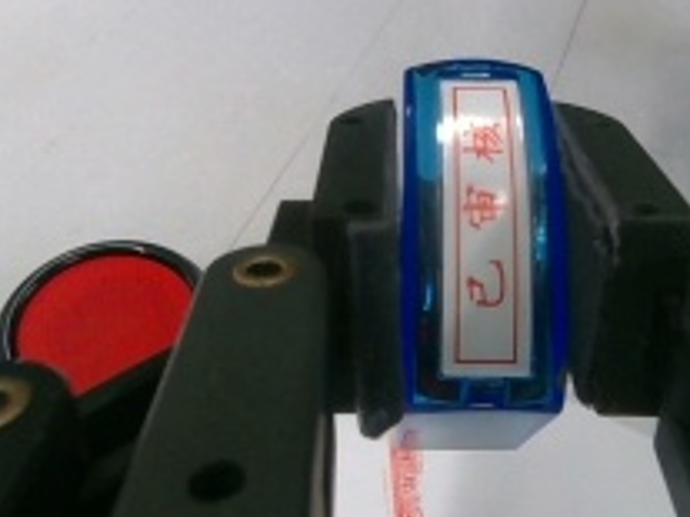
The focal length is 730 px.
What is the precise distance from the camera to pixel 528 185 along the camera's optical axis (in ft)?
0.326

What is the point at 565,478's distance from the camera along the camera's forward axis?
0.780 feet

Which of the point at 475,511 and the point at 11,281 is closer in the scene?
the point at 475,511

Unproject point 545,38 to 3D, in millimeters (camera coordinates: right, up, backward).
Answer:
(109, 119, -379)

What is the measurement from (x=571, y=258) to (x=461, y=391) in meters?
0.024

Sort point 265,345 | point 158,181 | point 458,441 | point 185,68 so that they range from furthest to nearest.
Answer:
point 185,68, point 158,181, point 458,441, point 265,345

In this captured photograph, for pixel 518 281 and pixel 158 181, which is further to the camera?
pixel 158 181

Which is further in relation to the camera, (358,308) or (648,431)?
(648,431)

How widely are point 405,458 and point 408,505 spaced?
0.050 ft

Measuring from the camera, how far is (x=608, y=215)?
8.4 centimetres

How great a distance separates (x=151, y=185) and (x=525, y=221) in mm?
222

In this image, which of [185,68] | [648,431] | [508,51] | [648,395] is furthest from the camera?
[508,51]

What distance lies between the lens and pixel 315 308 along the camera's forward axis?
7.5cm

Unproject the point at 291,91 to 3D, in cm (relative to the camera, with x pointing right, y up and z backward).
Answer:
(-2.4, 7.7, -33.5)

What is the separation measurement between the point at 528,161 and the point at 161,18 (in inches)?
11.71

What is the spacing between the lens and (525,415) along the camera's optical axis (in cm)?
9.9

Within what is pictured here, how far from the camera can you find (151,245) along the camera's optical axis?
26.2 cm

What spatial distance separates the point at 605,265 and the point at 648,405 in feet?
0.069

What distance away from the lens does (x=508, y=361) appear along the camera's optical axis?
0.321ft

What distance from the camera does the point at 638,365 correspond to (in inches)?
3.49

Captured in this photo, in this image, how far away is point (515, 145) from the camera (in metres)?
0.101

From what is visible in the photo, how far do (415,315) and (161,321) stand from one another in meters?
0.164

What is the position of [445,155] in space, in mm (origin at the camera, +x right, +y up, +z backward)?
(14, 15, -102)
